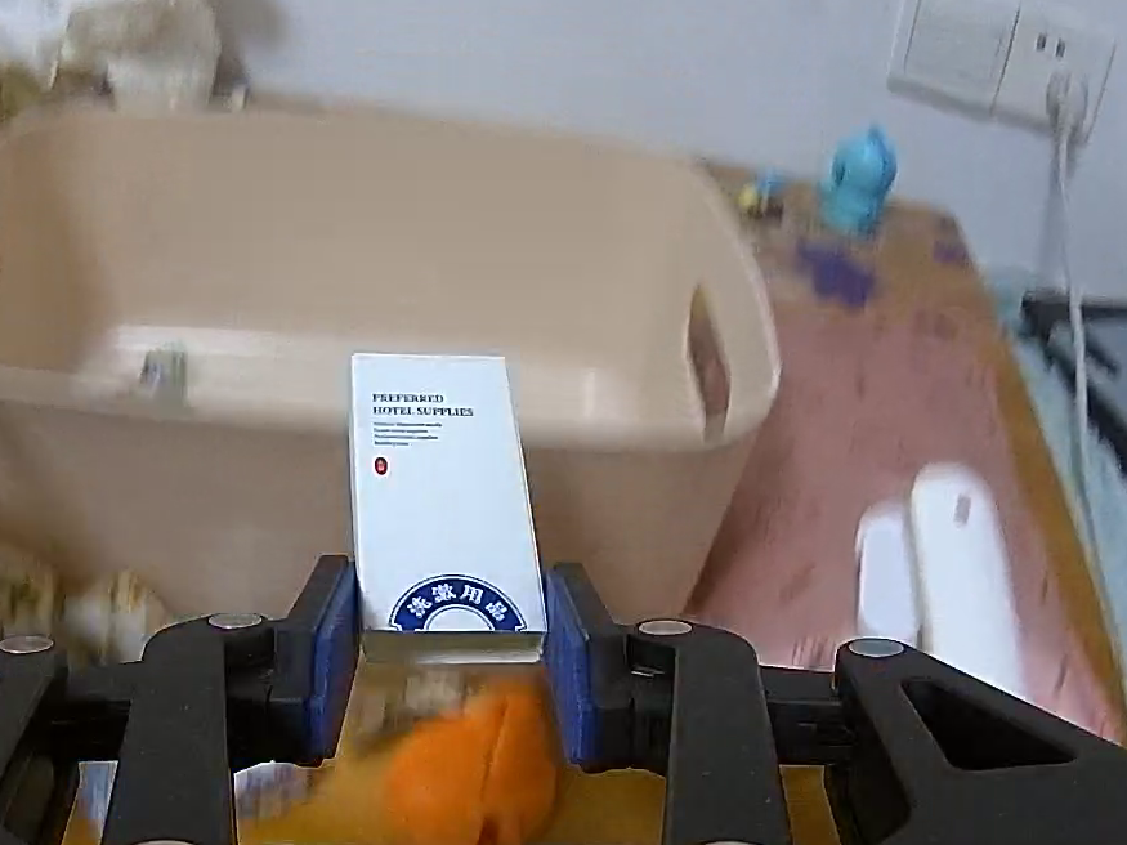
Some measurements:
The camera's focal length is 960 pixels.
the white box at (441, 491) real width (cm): 3
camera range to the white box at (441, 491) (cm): 15
